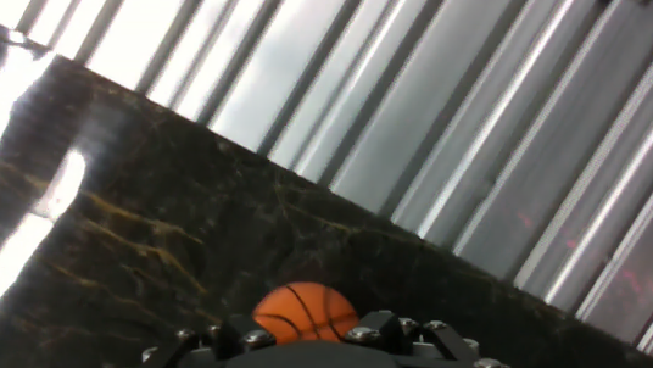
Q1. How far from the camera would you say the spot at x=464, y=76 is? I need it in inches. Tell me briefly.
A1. Close to 12.2 inches.

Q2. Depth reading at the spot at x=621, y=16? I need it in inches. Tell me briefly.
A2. Roughly 12.0 inches.

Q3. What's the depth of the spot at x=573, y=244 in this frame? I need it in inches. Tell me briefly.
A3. Around 12.4 inches.

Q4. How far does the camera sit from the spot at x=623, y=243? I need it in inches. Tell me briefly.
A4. Looks like 12.3 inches.

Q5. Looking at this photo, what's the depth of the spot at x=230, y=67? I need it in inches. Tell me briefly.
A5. I'd say 12.4 inches.

